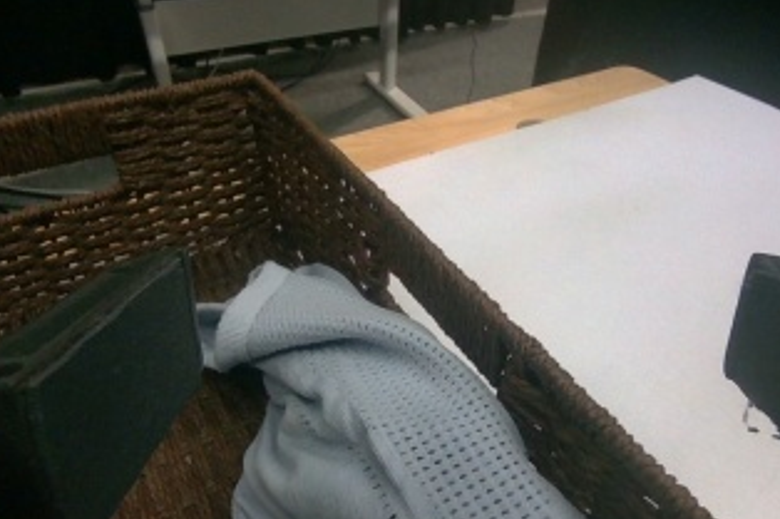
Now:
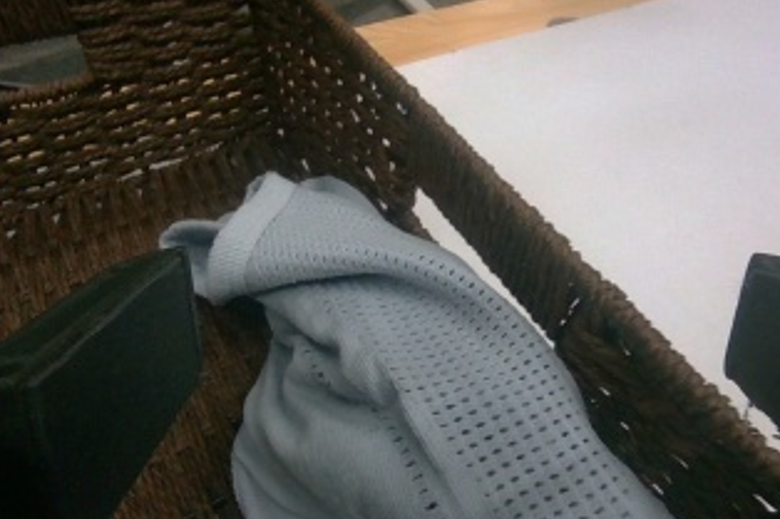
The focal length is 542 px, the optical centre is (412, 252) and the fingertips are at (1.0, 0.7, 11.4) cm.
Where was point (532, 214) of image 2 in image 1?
[471, 286]
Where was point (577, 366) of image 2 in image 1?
[513, 406]
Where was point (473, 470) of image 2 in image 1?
[425, 488]
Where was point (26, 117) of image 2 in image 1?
[65, 222]
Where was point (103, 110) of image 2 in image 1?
[128, 213]
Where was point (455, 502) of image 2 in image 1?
[410, 513]
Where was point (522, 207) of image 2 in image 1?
[464, 280]
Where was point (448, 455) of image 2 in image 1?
[405, 477]
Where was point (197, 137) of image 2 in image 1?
[206, 234]
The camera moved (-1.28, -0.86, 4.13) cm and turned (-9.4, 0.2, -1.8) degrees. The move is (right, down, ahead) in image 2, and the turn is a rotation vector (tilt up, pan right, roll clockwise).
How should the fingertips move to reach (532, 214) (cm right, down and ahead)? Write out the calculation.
Same point in image 1: (471, 286)
Lens distortion: small
Corrected for the turn = (471, 286) rotated by (9.4, -0.2, 1.8) degrees = (470, 199)
Disparity in x = 470 - 532 = -62 px
Pixels from centre = 470 - 412 = 58 px
Depth = (focal length * move right - pixels from centre * move ahead) / disparity = (542 * (-1.28) - 58 * 4.13) / (-62) = (-693.76 - 239.54) / (-62) = -933.3 / (-62) = 15.1 cm
Right of the camera = (x - centre x) * depth / focal length = (532 - 412) * 15.1 / 542 = 3.3 cm
Down from the camera = (y - centre y) * depth / focal length = (214 - 252) * 15.1 / 542 = -1.1 cm
Offset = (right, down, depth) - fingertips = (3.3, -1.1, 15.1) - (1.0, 0.7, 11.4) = (2.3, -1.8, 3.7) cm
Between the fingers? no
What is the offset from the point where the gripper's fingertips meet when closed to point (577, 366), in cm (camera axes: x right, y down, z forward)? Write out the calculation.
Same point in image 1: (513, 406)
Lens distortion: small
Corrected for the turn = (513, 406) rotated by (9.4, -0.2, 1.8) degrees = (504, 316)
Disparity in x = 504 - 577 = -73 px
Pixels from centre = 504 - 412 = 92 px
Depth = (focal length * move right - pixels from centre * move ahead) / disparity = (542 * (-1.28) - 92 * 4.13) / (-73) = (-693.76 - 379.96) / (-73) = -1073.72 / (-73) = 14.7 cm
Right of the camera = (x - centre x) * depth / focal length = (577 - 412) * 14.7 / 542 = 4.5 cm
Down from the camera = (y - centre y) * depth / focal length = (366 - 252) * 14.7 / 542 = 3.1 cm
Offset = (right, down, depth) - fingertips = (4.5, 3.1, 14.7) - (1.0, 0.7, 11.4) = (3.5, 2.4, 3.3) cm
Between the fingers? no
